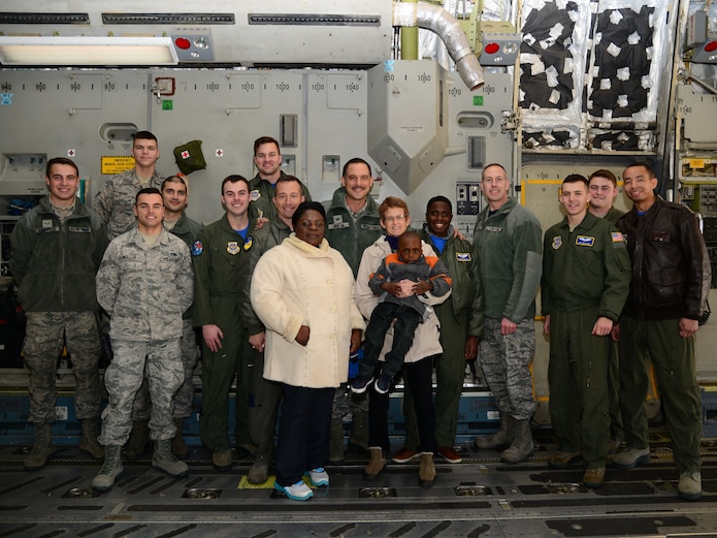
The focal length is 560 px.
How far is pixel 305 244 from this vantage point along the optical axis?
3.33 m

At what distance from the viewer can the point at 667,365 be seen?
3556 millimetres

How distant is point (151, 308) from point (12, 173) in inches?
94.7

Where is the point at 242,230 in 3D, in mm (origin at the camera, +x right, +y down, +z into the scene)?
(-823, -272, 3982)

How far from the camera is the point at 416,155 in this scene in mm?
4657

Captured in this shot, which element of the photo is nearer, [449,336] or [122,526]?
[122,526]

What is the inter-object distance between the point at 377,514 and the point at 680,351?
85.2 inches

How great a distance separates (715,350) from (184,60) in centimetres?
549

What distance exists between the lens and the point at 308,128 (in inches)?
193

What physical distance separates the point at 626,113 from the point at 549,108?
0.78 metres

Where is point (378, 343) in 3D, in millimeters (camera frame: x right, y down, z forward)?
(125, 469, 3512)

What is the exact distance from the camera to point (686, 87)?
17.6ft

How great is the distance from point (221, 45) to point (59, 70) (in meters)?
1.46

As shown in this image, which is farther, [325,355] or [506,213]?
[506,213]

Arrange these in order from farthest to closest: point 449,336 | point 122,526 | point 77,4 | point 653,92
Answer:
point 653,92 → point 77,4 → point 449,336 → point 122,526

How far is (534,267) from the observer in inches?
153

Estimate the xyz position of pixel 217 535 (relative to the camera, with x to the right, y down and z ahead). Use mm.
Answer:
(-768, 1448, 3040)

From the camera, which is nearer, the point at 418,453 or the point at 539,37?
the point at 418,453

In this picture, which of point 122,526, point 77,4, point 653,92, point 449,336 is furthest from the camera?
point 653,92

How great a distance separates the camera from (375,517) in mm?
3210

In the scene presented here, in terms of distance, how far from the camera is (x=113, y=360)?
143 inches

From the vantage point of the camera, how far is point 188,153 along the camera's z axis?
4.78 m

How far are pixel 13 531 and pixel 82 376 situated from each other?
1257 millimetres
